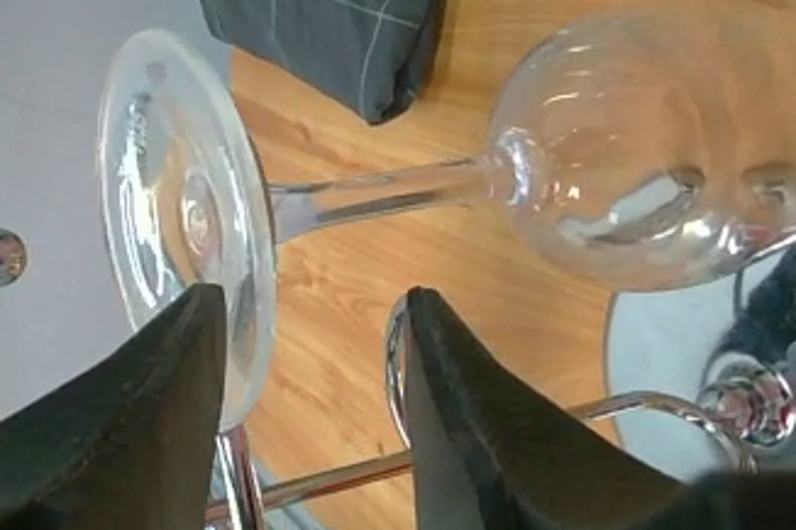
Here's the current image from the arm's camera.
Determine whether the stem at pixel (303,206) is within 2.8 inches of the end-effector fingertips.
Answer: Yes.
